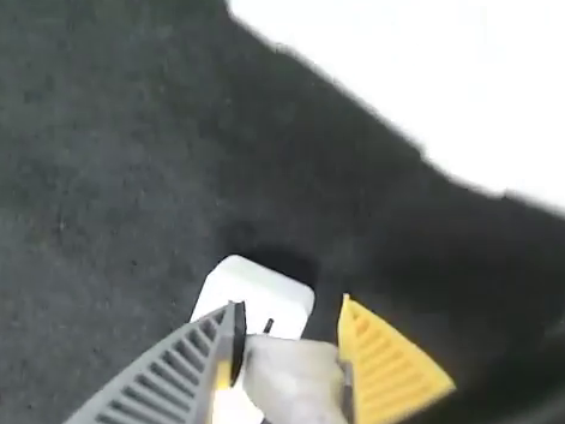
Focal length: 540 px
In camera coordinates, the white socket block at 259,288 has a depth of 153 mm.
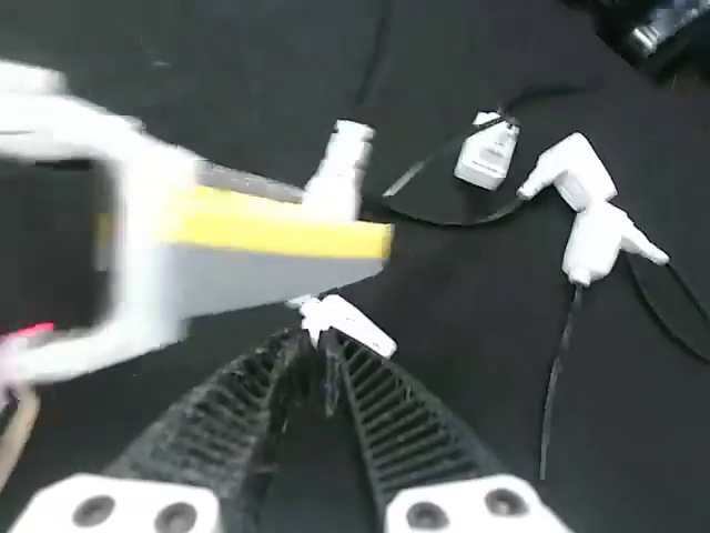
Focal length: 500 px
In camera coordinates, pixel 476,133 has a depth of 346 mm.
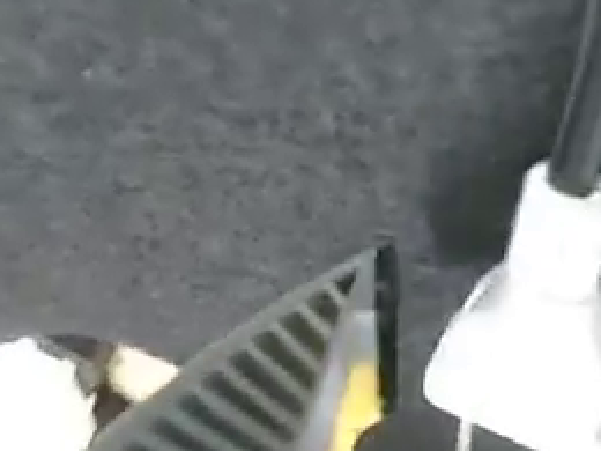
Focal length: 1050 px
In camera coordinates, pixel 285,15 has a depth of 109 mm.
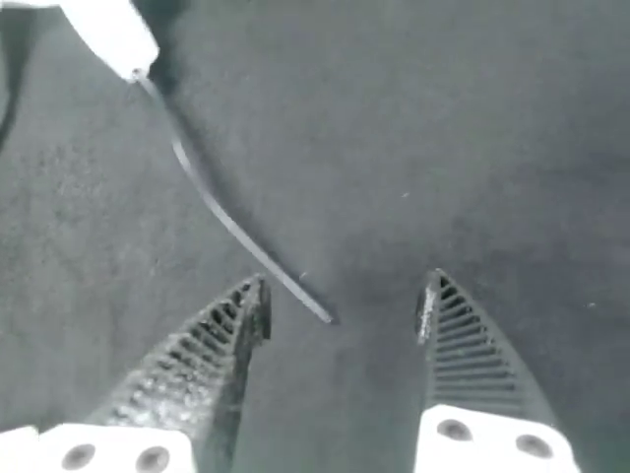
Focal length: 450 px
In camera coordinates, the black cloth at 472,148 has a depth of 176 mm.
